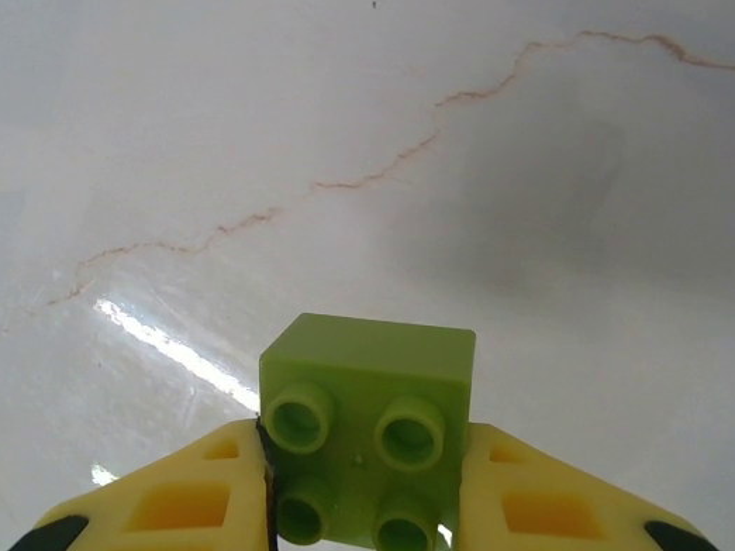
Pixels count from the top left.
1. Estimate the distance between the camera and the small brick @ (x=366, y=413). Answer in centimeters. Use a full sentence.
The small brick @ (x=366, y=413) has a depth from the camera of 8.1 cm.
2. Please compute the straight-line distance between point (x=507, y=236) and the small brick @ (x=366, y=413). Answer in centimeters. Use a full sentence.
The actual distance between point (x=507, y=236) and the small brick @ (x=366, y=413) is close to 6.2 cm.
3. If I drew a straight line from point (x=335, y=423) to point (x=409, y=106), how long would it be (centimeters)? Use a full sentence.
The actual distance between point (x=335, y=423) and point (x=409, y=106) is close to 7.4 cm.
4. Along the viewing direction, how far away is point (x=347, y=361) (centimeters)? Tell me briefly.
The camera is separated from point (x=347, y=361) by 8.2 cm.
5. Which has the larger distance to the camera, point (x=409, y=106) or point (x=9, y=510)? Use a full sentence.
Looking at point (x=409, y=106) and point (x=9, y=510), the one further back is point (x=9, y=510).
6. How far is point (x=335, y=423) from where the picture was taken (centimeters)? Tell me briefly.
The camera is separated from point (x=335, y=423) by 8.2 cm.
7. Calculate the distance from point (x=347, y=361) to point (x=558, y=436). Answer in centimeters. Tell me briefly.
The Euclidean distance from point (x=347, y=361) to point (x=558, y=436) measures 7.7 cm.
8. What's the as-the-crow-flies distance from point (x=9, y=510) to point (x=621, y=533) (centimeters)? Use a full sentence.
The direct distance between point (x=9, y=510) and point (x=621, y=533) works out to 20.2 cm.
